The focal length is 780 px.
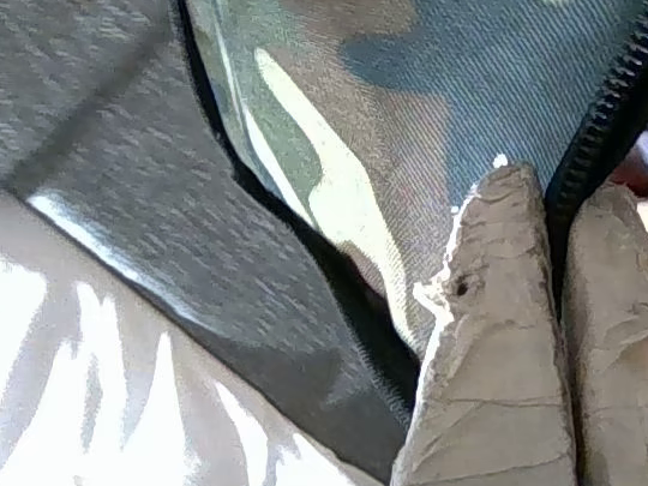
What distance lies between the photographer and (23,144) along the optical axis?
0.63 metres

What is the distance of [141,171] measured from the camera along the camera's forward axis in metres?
0.70

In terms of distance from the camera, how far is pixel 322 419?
80.6 centimetres

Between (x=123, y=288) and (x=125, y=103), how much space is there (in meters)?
0.16

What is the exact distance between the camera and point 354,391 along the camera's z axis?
0.82 meters

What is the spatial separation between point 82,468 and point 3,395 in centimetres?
9.4

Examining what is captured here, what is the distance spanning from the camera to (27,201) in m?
0.67

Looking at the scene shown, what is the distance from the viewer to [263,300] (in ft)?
2.50

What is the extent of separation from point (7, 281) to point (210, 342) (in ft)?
0.57

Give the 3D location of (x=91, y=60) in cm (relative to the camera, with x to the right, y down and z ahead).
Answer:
(-17.3, -14.0, 64.0)

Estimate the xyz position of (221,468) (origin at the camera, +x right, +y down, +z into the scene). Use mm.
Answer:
(-92, 214, 767)

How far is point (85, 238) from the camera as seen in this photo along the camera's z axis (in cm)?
68.8

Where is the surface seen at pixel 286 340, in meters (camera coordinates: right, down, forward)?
(-0.033, 0.095, 0.776)

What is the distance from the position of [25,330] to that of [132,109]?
0.20 meters

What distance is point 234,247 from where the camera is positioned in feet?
2.43

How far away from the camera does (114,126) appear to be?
0.68 metres
